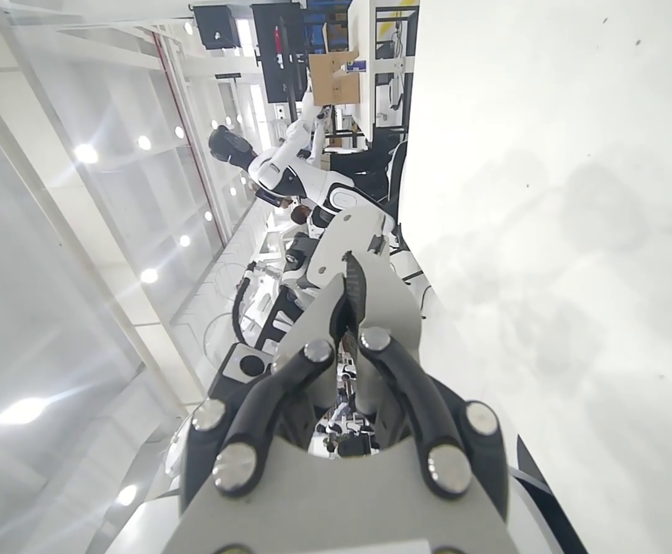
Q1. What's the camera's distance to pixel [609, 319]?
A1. About 14.9 cm

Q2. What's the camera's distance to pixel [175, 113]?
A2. About 493.8 cm

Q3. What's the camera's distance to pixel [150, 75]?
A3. About 455.4 cm

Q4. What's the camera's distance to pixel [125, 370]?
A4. About 407.3 cm

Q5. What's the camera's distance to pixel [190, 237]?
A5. About 528.1 cm

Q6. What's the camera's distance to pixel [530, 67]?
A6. About 19.4 cm

